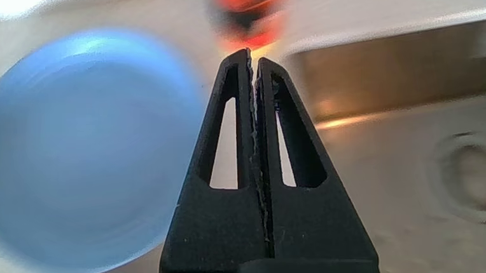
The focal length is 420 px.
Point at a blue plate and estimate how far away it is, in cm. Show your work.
Pixel: (79, 139)
Edge pixels: (39, 269), (112, 30)
Size in the image = √((112 − 39)² + (269 − 30)²) = 250 px
Actual size ≈ 21.4 cm
Distance from the camera = focal length × actual size ÷ size in the image = 420 × 21.4 ÷ 250 = 36.0 cm
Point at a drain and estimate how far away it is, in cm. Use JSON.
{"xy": [478, 176], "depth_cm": 54.0}
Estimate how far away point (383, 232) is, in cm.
51.5
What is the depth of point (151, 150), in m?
0.359
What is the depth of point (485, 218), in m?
0.516
